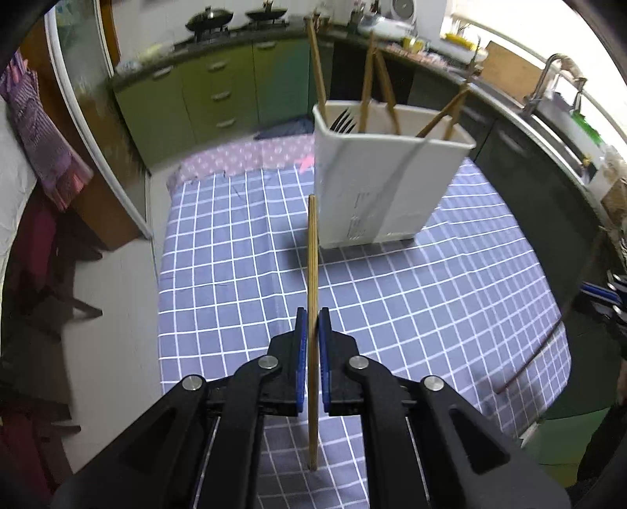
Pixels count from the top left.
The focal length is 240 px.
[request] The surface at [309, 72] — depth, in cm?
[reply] approximately 134.3 centimeters
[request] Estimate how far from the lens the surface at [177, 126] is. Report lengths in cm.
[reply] approximately 123.8 centimeters
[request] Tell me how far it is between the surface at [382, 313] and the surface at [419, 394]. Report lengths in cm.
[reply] approximately 19.3 centimeters
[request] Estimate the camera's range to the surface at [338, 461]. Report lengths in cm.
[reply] approximately 16.9 centimeters
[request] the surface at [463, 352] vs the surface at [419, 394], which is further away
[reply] the surface at [463, 352]
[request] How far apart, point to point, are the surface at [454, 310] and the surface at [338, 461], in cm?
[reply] approximately 21.7 centimeters
